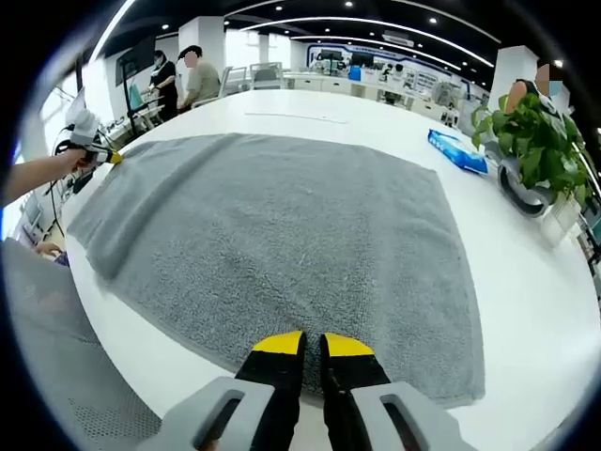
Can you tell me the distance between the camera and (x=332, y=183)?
0.745 ft

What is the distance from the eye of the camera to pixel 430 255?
16.4 centimetres

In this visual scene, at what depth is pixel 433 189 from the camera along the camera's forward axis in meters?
0.244

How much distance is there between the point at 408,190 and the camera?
9.17 inches

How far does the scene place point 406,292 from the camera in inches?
5.46

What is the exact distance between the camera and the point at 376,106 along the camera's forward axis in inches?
26.01

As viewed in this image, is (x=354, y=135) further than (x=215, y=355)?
Yes

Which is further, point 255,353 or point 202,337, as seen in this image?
point 202,337

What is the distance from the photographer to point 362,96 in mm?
2358

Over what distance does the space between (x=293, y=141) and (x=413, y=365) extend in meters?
0.347

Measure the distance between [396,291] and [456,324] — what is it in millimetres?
64

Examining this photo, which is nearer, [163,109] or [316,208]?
[316,208]

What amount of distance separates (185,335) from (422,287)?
18.5 centimetres

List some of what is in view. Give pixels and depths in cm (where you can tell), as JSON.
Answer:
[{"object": "potted plant", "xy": [531, 140]}, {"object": "white table", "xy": [535, 310]}, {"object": "blue packet", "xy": [457, 150], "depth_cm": 32.3}, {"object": "grey towel", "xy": [282, 235], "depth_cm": 17.1}]

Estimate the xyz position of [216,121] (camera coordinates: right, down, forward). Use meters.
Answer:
(-0.254, -0.329, 0.436)

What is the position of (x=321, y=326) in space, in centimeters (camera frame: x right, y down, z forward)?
(0.9, 5.6, 12.1)

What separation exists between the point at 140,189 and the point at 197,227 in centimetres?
18.0

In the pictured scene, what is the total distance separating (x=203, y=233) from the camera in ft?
0.552
